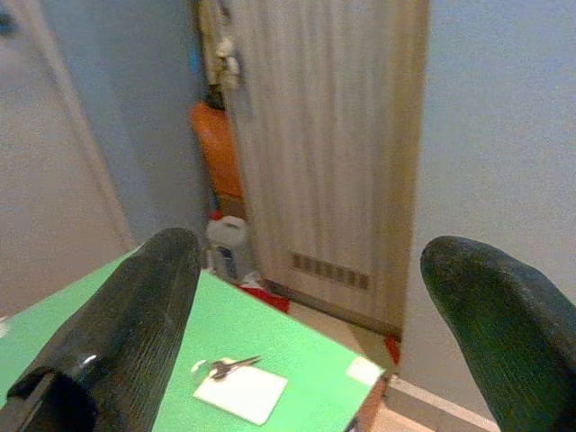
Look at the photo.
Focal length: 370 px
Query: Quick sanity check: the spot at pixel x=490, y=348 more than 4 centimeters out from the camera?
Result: Yes
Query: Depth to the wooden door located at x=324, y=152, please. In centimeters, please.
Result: 85.4 centimeters
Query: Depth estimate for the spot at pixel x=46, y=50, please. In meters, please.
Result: 0.840 meters
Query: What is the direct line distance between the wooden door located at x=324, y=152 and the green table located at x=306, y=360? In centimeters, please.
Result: 55.1 centimeters
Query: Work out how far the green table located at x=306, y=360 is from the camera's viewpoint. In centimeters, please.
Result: 39.9 centimeters
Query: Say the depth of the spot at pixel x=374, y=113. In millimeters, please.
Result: 753 millimeters
